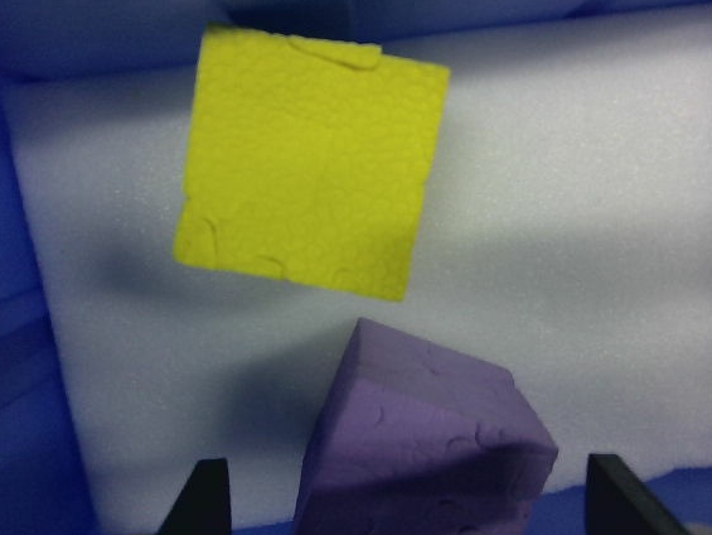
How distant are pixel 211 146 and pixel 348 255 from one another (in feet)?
0.140

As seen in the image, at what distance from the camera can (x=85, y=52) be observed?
6.55 inches

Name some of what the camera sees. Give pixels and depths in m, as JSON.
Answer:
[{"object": "purple block", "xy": [430, 451], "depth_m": 0.158}, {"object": "yellow block", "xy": [310, 165], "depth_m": 0.143}]

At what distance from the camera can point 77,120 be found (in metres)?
0.198

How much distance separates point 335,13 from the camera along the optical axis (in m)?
0.151

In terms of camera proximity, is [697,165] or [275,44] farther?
[697,165]

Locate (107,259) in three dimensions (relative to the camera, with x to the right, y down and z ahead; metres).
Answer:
(-0.088, -0.003, 0.207)

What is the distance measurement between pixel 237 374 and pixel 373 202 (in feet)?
0.335

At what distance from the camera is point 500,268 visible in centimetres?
21.0

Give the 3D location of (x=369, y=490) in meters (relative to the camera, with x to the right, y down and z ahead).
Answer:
(0.004, 0.061, 0.160)

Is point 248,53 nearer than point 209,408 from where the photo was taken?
Yes

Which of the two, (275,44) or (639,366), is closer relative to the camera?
(275,44)

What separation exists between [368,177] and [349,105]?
0.058ft

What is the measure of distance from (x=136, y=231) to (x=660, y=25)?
192mm

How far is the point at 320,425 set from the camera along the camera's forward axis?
20.1cm

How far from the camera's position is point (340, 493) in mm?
160

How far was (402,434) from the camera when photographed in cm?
15.7

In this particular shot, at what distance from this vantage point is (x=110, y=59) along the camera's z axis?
177mm
